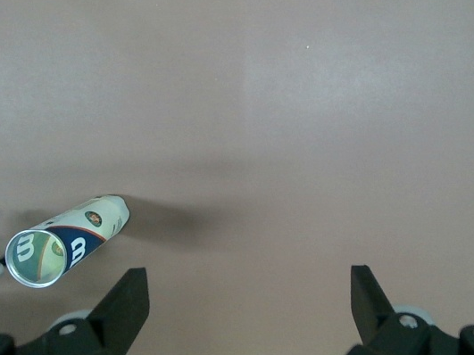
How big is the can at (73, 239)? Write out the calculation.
True span ≈ 19.4 cm
Endpoints: (9, 270), (128, 215)
Span in the image = √((128 - 9)² + (270 - 215)²) = 131 px
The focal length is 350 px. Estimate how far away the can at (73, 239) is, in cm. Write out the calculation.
Depth = focal length · true span / span in the image = 350 · 19.4 / 131 = 51.8 cm
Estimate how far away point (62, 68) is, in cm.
60.9
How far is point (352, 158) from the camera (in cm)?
62.2
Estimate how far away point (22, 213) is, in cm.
63.7
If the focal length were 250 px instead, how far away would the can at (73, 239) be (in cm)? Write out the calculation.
Depth = focal length · true span / span in the image = 250 · 19.4 / 131 = 37.0 cm
